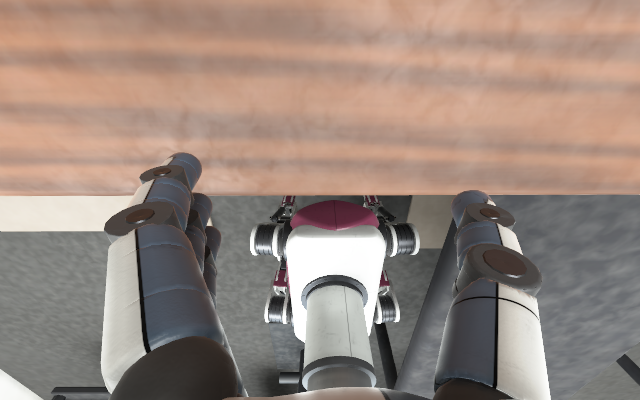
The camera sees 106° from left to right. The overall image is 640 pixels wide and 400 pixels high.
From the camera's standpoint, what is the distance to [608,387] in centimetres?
225.6

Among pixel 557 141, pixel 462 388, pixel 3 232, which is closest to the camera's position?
pixel 462 388

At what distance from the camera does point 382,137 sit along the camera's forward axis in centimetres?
28.2

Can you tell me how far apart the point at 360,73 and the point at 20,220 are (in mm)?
1863

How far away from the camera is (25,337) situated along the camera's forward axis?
72.25 inches

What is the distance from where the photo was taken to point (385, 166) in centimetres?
30.1

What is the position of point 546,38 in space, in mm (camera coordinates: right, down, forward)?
(217, -155, 231)

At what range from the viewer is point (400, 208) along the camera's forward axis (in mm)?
1218

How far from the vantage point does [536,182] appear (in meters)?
0.31

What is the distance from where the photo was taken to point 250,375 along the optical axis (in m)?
2.15

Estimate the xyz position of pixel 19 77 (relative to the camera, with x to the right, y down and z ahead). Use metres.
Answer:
(-0.311, -0.127, 0.250)

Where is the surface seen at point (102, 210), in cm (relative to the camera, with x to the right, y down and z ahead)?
(-107.8, 5.2, 119.7)

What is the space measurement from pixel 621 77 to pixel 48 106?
608mm

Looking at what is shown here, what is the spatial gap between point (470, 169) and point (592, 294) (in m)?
0.65

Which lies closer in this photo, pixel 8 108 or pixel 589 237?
pixel 8 108

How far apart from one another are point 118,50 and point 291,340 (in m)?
1.92

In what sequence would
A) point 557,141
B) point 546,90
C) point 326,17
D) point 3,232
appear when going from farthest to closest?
1. point 3,232
2. point 557,141
3. point 546,90
4. point 326,17

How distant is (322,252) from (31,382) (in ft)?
11.38

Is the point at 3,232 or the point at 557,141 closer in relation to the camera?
the point at 557,141

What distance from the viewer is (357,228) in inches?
24.61

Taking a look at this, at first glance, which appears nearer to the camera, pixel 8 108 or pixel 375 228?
pixel 8 108

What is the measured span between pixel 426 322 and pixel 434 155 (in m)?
0.60

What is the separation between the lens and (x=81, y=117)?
27.0 cm
